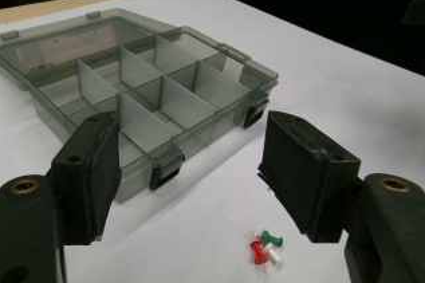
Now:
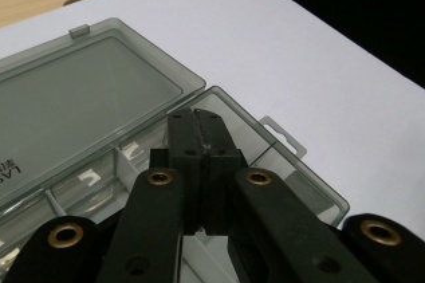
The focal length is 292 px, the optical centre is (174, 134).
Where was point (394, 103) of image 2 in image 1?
[329, 55]
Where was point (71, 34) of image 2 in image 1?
[88, 15]
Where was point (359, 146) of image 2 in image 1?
[301, 74]
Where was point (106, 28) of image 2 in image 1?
[112, 16]
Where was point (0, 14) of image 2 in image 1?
[36, 15]
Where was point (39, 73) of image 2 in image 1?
[67, 34]
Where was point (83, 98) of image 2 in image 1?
[97, 46]
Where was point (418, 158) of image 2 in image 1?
[347, 81]
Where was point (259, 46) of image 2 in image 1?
[223, 26]
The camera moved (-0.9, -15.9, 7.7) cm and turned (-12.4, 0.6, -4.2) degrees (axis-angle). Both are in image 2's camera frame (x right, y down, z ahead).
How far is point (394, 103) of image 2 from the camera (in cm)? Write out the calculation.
In image 1: (329, 55)
Lens distortion: small
With the camera's turn undone = (329, 55) rotated by (12.4, -0.6, 4.2) degrees = (346, -5)
Disparity in y = -5 − 103 = -108 px
Pixels from centre = -5 − 134 = -139 px
Depth = (focal length × move down − pixels from centre × move ahead) ÷ disparity = (292 × (-15.9) − (-139) × 7.7) ÷ (-108) = (-4642.8 − (-1070.3)) ÷ (-108) = -3572.5 ÷ (-108) = 33.1 cm
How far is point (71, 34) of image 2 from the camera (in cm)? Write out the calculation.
In image 1: (88, 15)
Lens distortion: small
With the camera's turn undone = (88, 15) rotated by (12.4, -0.6, 4.2) degrees = (86, -75)
Disparity in y = -75 − 34 = -109 px
Pixels from centre = -75 − 134 = -209 px
Depth = (focal length × move down − pixels from centre × move ahead) ÷ disparity = (292 × (-15.9) − (-209) × 7.7) ÷ (-109) = (-4642.8 − (-1609.3)) ÷ (-109) = -3033.5 ÷ (-109) = 27.8 cm
